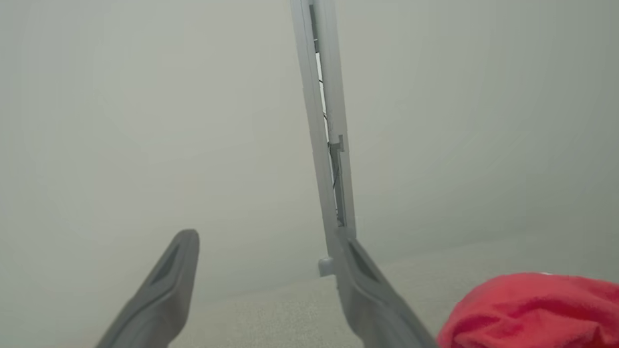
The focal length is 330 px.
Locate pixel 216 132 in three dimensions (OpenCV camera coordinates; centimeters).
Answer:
(-17.3, -7.7, 61.3)

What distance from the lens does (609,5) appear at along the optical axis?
2.227 ft

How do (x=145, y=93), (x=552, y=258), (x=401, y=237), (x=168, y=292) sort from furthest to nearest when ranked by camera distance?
(x=401, y=237)
(x=145, y=93)
(x=552, y=258)
(x=168, y=292)

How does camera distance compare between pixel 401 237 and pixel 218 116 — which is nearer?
pixel 218 116

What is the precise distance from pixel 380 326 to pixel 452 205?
730 millimetres

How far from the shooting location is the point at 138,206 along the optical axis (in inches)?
24.41

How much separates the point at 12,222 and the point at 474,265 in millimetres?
816

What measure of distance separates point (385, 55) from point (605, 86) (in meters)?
0.457

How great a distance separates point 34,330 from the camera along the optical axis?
64.8 centimetres

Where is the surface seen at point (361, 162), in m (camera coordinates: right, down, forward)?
(0.103, -0.020, 0.687)

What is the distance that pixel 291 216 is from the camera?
2.236 ft

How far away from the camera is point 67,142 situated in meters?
0.569

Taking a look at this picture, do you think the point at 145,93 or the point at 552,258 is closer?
the point at 552,258

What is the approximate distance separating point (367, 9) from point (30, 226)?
0.764 meters

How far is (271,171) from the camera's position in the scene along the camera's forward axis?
25.55 inches

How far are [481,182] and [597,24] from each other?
0.346 m

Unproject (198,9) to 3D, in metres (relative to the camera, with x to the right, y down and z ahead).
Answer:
(-0.184, -0.272, 0.561)

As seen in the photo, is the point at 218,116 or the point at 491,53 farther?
the point at 491,53

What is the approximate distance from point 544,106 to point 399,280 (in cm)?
53.3

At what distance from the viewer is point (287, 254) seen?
27.65 inches

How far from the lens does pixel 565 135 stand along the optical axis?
0.736 meters

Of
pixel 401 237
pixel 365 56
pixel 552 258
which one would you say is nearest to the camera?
pixel 552 258

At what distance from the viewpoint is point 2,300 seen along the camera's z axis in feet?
2.026
